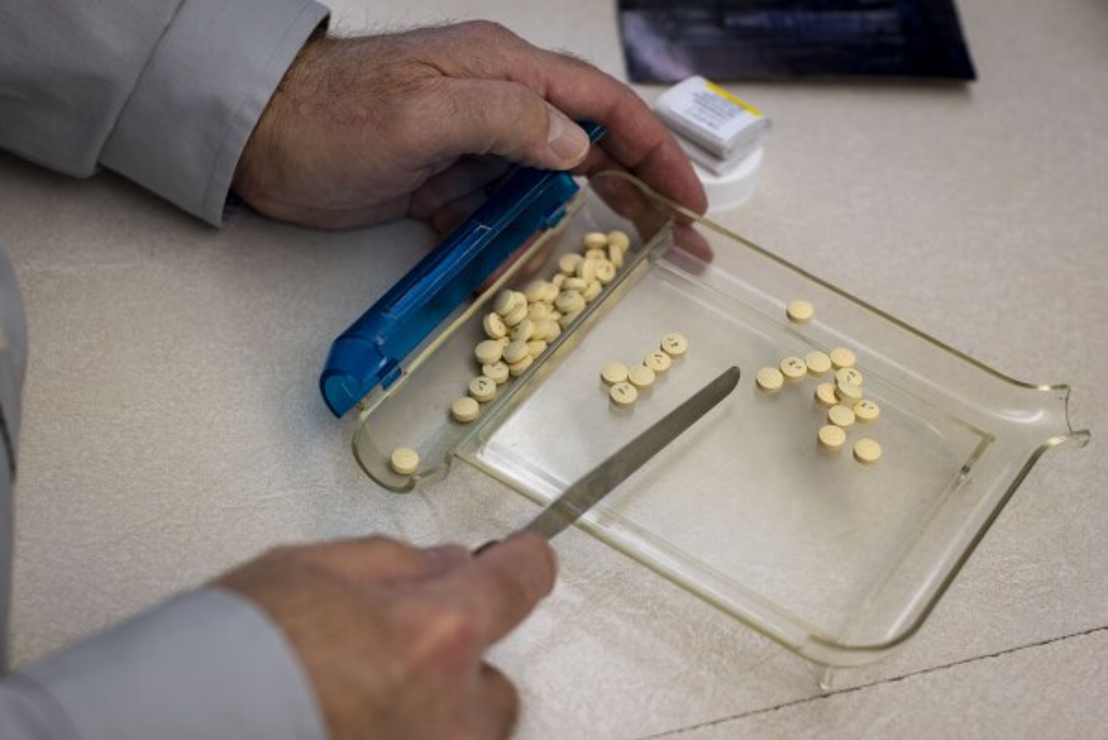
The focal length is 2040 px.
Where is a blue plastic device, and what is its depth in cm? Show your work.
Pixel: (443, 282)
Endpoints: (324, 396), (602, 130)
Size in pixels = √((602 − 324)² + (396 − 130)²) = 385 px
Real size ≈ 11.9 cm
Distance = focal length × real size / size in pixels = 2040 × 11.9 / 385 = 63.1 cm
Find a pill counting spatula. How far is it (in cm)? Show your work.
Pixel: (627, 459)
Endpoints: (478, 554), (737, 374)
Size in pixels = √((737 − 478)² + (554 − 374)²) = 315 px
Real size ≈ 9.2 cm
Distance = focal length × real size / size in pixels = 2040 × 9.2 / 315 = 59.6 cm
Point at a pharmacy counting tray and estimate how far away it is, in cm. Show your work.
Pixel: (748, 450)
Endpoints: (409, 339), (1003, 505)
Size in pixels = √((1003 − 409)² + (505 − 339)²) = 617 px
Real size ≈ 18.9 cm
Distance = focal length × real size / size in pixels = 2040 × 18.9 / 617 = 62.5 cm
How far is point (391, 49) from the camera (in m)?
0.646
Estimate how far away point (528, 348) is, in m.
0.641
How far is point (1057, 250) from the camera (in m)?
0.712
